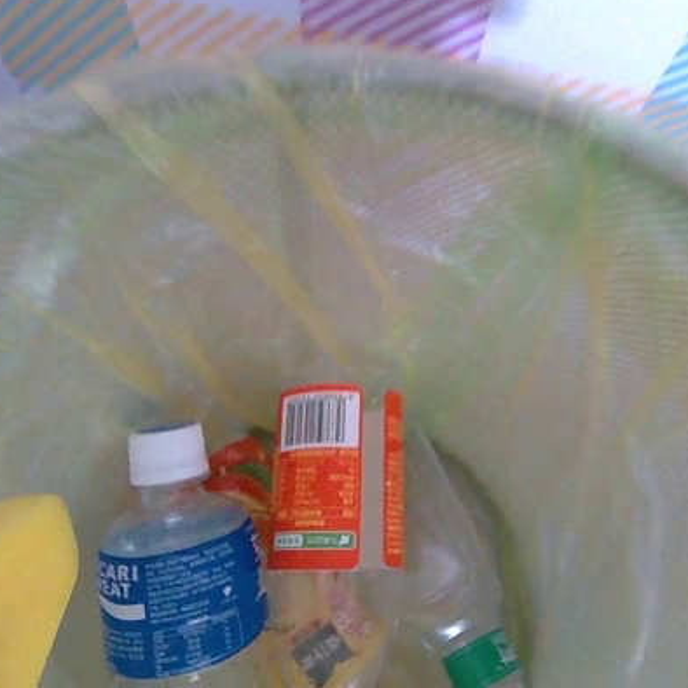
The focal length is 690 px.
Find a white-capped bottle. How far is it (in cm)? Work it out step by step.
Pixel: (178, 592)
Edge pixels: (98, 562), (258, 553)
Span in the image = sqrt((258 - 98)^2 + (562 - 553)^2) = 160 px
Real span: about 6.1 cm
Distance from the camera = focal length * real span / span in the image = 690 * 6.1 / 160 = 26.3 cm
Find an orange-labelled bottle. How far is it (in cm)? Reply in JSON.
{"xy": [337, 481], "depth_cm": 28.1}
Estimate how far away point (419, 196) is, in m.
0.207
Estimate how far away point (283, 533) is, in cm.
28.0
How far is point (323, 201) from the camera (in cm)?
21.0
